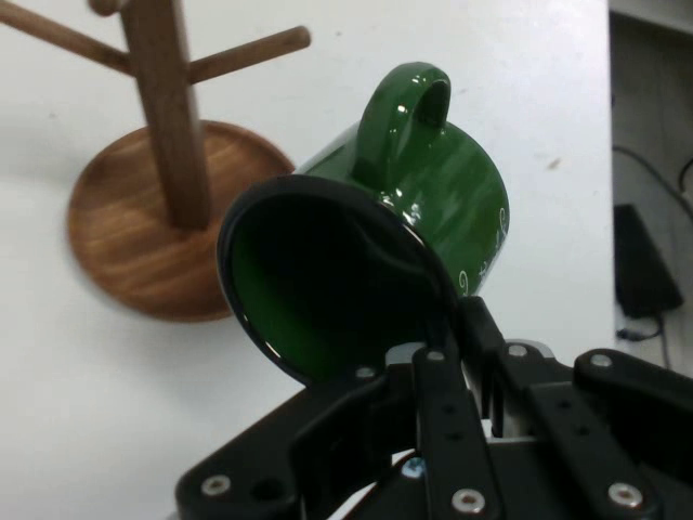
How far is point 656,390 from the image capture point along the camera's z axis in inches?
5.24

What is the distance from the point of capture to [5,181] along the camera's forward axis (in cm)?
41.9

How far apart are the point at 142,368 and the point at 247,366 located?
5.9 cm

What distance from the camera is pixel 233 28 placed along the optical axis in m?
0.506

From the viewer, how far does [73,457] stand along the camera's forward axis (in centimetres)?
34.7

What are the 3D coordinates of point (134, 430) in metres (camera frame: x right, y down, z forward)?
(-0.115, 0.093, 0.357)

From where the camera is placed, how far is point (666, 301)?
132.4 cm

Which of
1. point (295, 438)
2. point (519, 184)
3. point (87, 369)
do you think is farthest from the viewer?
point (519, 184)

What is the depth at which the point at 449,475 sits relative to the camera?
0.328 ft

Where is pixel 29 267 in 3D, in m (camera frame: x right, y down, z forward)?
(-0.189, 0.005, 0.394)

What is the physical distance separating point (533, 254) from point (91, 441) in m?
0.298

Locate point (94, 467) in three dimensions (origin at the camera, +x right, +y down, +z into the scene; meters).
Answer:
(-0.132, 0.109, 0.346)

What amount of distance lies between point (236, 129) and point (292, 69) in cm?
9.1

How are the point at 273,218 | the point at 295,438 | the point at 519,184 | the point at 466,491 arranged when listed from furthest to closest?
the point at 519,184
the point at 273,218
the point at 295,438
the point at 466,491

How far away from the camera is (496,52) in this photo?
1.763 feet

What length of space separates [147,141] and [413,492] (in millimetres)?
382

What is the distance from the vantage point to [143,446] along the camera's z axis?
35.4 cm

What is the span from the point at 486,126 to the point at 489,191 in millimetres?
289

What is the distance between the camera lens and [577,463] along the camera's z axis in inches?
3.98

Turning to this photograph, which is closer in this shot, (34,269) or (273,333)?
(273,333)

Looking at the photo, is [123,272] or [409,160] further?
[123,272]

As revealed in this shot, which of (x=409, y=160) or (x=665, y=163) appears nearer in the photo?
(x=409, y=160)

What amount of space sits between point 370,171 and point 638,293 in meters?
1.287
